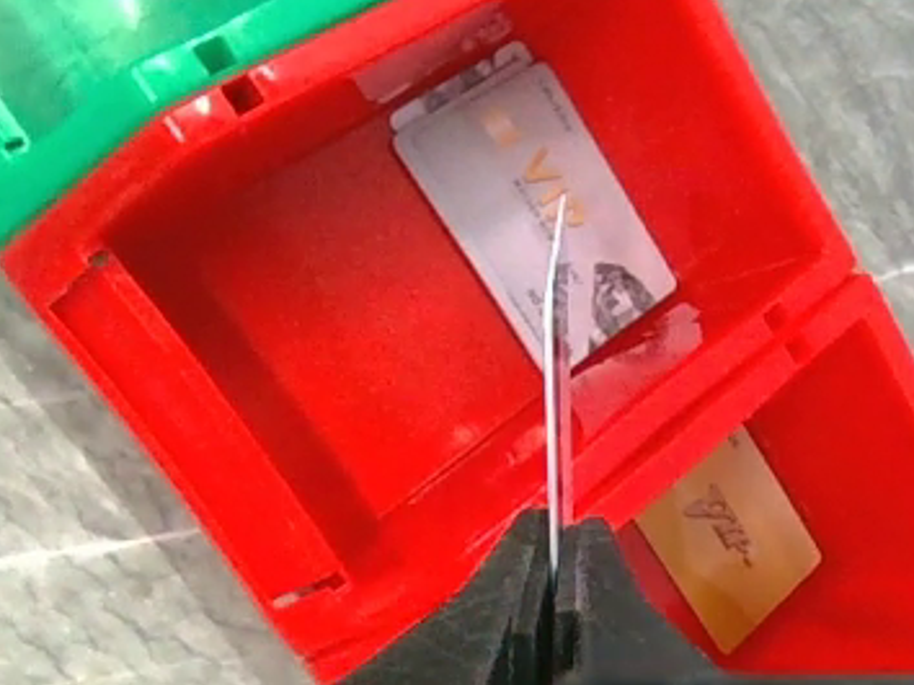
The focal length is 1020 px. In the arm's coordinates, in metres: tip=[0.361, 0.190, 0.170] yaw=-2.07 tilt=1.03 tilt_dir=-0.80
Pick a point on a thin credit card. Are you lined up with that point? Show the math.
Thin credit card: pixel (729, 538)
Where the gripper would land if lowered straight down: (343, 506)
Error right in the picture ≈ 0.133 m
Error up in the picture ≈ -0.012 m
Picture right, in the arm's axes = (cos(yaw), sin(yaw)) = (cos(-2.07), sin(-2.07)) = (-0.479, -0.878)
Picture up, in the arm's axes = (-sin(yaw), cos(yaw)) = (0.878, -0.479)
Move = error right × picture right + error up × picture up = 0.133 × (-0.479, -0.878) + (-0.012) × (0.878, -0.479) = (-0.074, -0.111) m
New position = tip + move = (0.361, 0.190) + (-0.074, -0.111) = (0.287, 0.079) m
Distance to move = √((-0.074)² + (-0.111)²) = 0.133 m
Lined up (within 0.02 m)? 0.133 ≥ 0.02, so no
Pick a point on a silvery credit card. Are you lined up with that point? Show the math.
Silvery credit card: pixel (507, 151)
Where the gripper would land if lowered straight down: (343, 506)
Error right in the picture ≈ 0.047 m
Error up in the picture ≈ 0.110 m
Picture right, in the arm's axes = (cos(yaw), sin(yaw)) = (cos(-2.07), sin(-2.07)) = (-0.479, -0.878)
Picture up, in the arm's axes = (-sin(yaw), cos(yaw)) = (0.878, -0.479)
Move = error right × picture right + error up × picture up = 0.047 × (-0.479, -0.878) + 0.110 × (0.878, -0.479) = (0.074, -0.094) m
New position = tip + move = (0.361, 0.190) + (0.074, -0.094) = (0.435, 0.096) m
Distance to move = √(0.074² + (-0.094)²) = 0.120 m
Lined up (within 0.02 m)? 0.120 ≥ 0.02, so no
